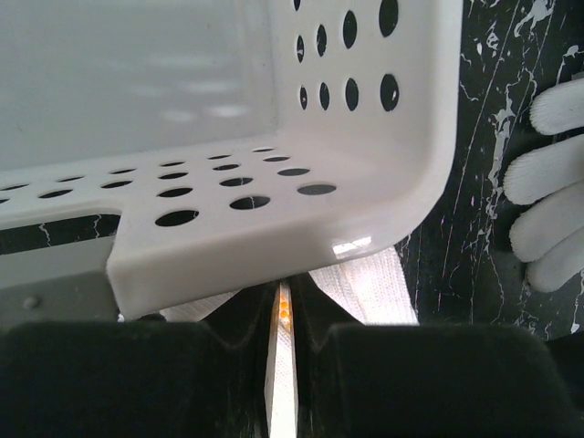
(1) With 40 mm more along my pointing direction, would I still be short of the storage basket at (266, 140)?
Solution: nope
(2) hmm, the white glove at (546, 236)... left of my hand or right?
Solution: right
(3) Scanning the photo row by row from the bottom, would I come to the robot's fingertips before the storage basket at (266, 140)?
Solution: yep
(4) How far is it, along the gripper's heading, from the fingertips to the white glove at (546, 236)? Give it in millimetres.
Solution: 36 mm
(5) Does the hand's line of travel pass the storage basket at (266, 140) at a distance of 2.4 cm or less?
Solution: nope
